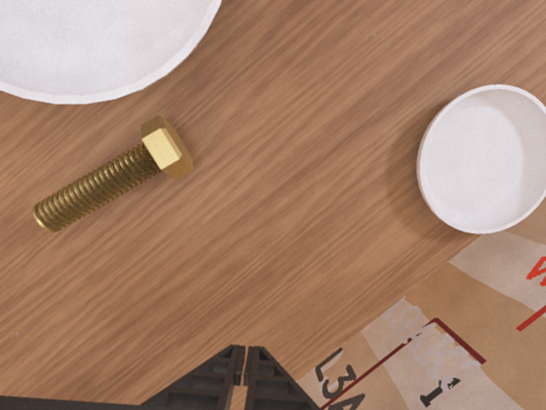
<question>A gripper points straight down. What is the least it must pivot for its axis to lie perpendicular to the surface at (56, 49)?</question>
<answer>30°</answer>
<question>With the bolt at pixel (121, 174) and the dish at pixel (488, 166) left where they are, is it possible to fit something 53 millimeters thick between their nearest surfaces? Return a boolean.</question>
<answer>true</answer>
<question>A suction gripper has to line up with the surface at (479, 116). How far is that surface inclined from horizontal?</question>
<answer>0°</answer>
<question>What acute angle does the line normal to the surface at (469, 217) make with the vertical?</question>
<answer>34°</answer>
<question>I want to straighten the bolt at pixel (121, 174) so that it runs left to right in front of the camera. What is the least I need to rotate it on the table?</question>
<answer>29°</answer>
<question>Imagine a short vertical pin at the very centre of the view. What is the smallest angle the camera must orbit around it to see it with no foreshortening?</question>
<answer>78°</answer>
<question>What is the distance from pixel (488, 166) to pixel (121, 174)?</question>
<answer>184 millimeters</answer>
